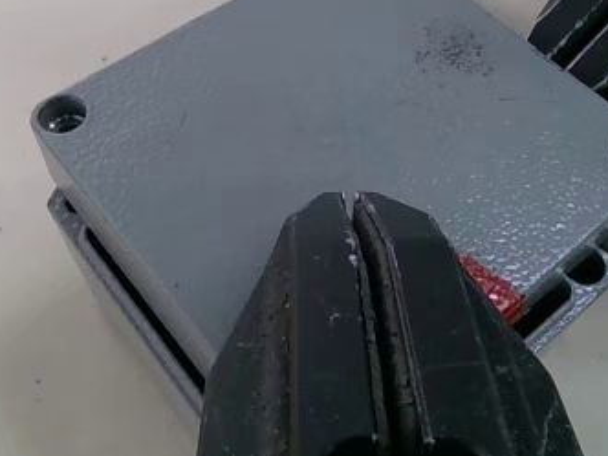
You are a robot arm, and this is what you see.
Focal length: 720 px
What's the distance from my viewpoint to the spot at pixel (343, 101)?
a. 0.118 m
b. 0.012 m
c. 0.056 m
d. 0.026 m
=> a
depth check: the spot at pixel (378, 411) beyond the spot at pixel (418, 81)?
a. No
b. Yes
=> a
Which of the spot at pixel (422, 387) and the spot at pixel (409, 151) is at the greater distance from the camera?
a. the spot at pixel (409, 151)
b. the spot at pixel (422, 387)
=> a
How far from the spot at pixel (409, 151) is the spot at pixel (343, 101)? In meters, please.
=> 0.014 m.
